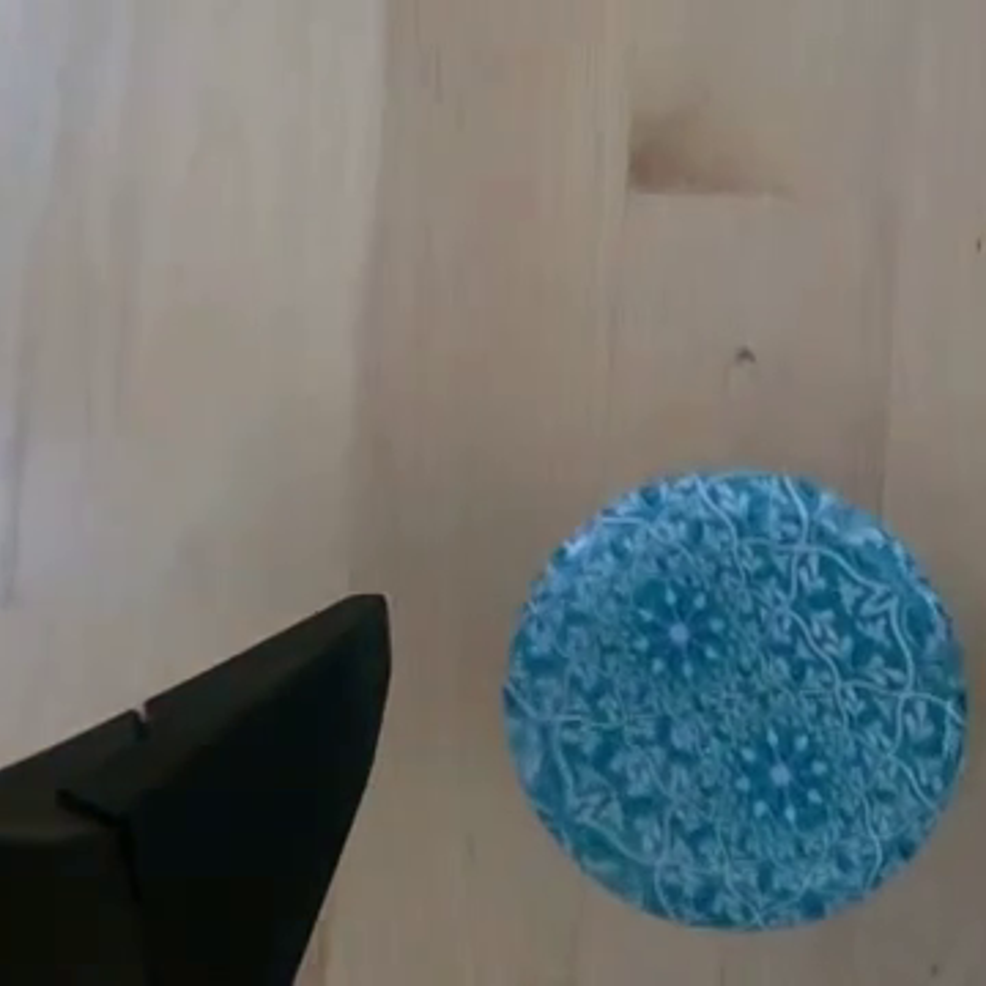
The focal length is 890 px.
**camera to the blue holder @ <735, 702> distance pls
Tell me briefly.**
Along the camera's viewing axis, the blue holder @ <735, 702> is 11.6 cm out.

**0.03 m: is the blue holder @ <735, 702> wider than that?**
Yes

